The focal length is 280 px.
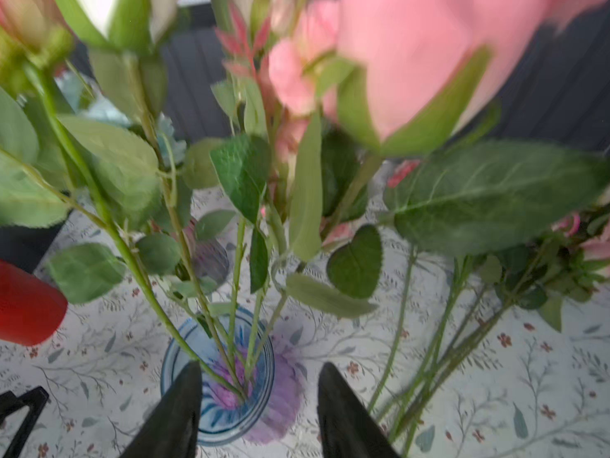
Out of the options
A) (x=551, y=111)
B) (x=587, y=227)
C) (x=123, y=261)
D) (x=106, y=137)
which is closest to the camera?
(x=106, y=137)

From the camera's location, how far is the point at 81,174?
0.13 m

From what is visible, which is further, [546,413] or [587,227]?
[587,227]

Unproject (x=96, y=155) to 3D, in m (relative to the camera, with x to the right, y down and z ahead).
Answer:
(-0.106, -0.035, 0.125)

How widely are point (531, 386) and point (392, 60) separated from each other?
0.48 metres

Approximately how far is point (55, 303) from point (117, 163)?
0.54 m

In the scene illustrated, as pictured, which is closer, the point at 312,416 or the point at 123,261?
the point at 123,261

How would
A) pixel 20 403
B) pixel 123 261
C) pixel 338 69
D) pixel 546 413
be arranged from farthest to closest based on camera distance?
1. pixel 546 413
2. pixel 20 403
3. pixel 123 261
4. pixel 338 69

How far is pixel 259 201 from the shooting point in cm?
12.7

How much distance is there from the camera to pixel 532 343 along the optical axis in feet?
1.43

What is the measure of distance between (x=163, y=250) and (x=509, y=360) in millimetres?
464

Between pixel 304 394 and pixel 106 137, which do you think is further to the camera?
pixel 304 394

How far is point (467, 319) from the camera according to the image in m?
0.45

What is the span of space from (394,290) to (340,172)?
1.284ft

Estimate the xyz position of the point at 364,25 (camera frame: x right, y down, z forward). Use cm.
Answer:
(1.4, -4.8, 7.1)

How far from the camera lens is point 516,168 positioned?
0.315ft

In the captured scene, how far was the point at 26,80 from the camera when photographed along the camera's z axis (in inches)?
3.99

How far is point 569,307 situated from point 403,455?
30.4 cm

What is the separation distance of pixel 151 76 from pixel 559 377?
1.779 ft

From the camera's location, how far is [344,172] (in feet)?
0.43

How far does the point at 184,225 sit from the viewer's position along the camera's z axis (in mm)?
179

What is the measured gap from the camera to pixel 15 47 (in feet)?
0.30

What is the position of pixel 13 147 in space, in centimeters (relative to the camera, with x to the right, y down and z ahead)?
(-12.9, -3.4, 10.3)
